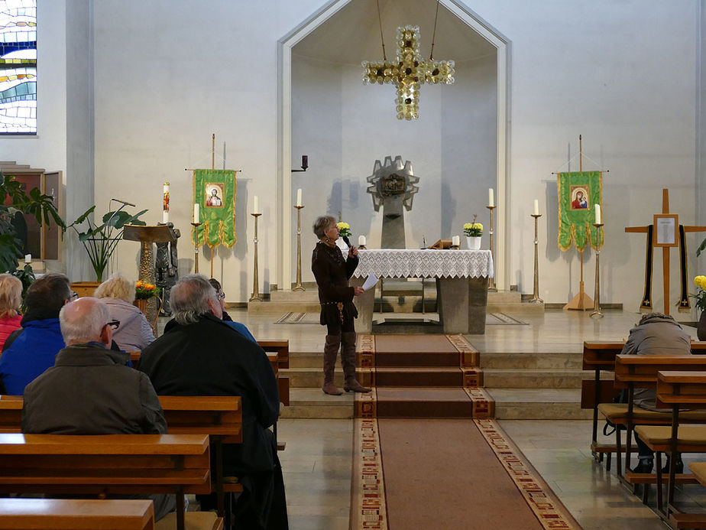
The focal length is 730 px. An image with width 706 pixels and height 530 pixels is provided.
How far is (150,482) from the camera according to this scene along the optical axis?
234 cm

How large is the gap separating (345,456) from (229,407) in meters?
2.16

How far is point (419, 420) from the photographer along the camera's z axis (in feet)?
18.9

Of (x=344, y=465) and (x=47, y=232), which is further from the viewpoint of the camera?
(x=47, y=232)

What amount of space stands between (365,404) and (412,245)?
7110 millimetres

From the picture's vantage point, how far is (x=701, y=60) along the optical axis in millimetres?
11117

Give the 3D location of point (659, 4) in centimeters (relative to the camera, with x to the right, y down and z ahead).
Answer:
(474, -402, 1128)

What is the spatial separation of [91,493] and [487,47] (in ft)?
35.8

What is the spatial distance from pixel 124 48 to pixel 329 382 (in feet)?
25.0

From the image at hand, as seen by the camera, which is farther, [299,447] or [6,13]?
[6,13]

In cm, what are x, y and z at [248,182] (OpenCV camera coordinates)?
(-163, -129, 1139)

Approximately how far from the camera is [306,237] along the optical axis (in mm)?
12414

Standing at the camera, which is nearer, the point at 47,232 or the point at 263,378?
the point at 263,378

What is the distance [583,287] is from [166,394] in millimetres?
9099

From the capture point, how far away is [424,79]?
916cm

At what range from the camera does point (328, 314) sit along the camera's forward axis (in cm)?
584

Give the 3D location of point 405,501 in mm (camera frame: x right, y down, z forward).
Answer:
(281, 1269, 3916)

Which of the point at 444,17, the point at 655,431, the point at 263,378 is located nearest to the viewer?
the point at 263,378

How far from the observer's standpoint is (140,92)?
11359 millimetres

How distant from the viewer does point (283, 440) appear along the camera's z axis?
5.27 meters

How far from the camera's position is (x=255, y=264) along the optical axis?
10703 millimetres

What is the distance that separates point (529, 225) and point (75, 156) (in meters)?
6.96

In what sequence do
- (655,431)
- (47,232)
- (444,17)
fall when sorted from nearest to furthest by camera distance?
1. (655,431)
2. (47,232)
3. (444,17)
